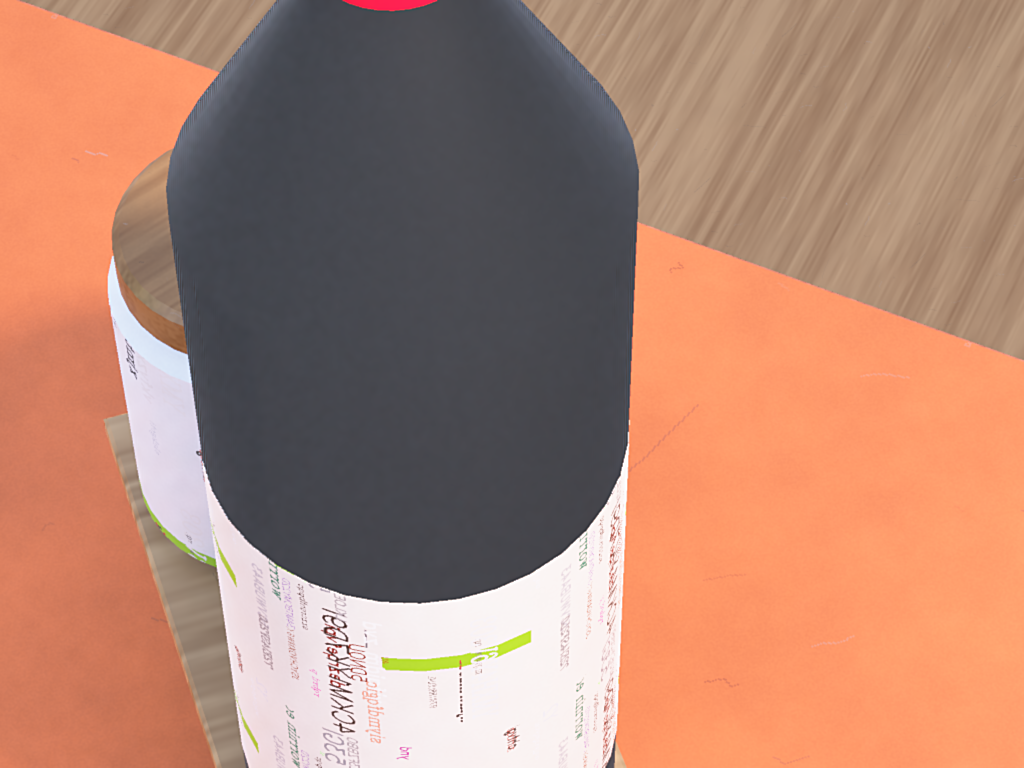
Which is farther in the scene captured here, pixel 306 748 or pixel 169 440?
pixel 169 440

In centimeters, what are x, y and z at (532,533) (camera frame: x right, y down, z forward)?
(0.4, 2.9, 64.0)

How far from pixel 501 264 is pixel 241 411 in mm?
66

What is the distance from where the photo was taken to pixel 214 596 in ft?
2.730

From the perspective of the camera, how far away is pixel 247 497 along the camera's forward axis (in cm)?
64.1

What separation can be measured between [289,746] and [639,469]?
24.0 centimetres

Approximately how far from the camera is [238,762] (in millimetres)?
804

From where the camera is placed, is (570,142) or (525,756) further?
(525,756)

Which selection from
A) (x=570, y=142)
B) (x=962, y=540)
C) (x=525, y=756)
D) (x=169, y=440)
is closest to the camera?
(x=570, y=142)

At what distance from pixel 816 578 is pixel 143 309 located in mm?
238

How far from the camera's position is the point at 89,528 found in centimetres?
92.1

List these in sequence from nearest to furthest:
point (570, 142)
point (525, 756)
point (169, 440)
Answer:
point (570, 142)
point (525, 756)
point (169, 440)

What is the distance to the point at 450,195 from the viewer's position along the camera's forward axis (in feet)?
1.876

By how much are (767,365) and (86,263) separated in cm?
20.4

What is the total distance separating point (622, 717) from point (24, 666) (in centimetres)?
16.3

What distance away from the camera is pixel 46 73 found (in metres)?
1.021

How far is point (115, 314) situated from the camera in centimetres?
77.8

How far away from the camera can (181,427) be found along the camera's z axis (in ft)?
2.572

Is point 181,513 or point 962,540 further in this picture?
point 962,540

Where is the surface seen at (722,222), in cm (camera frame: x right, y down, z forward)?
(13.9, -10.6, 216.6)

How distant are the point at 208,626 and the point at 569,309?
0.261m

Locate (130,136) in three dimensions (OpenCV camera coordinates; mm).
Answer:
(-117, -76, 1006)

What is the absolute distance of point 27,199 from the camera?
3.254 ft
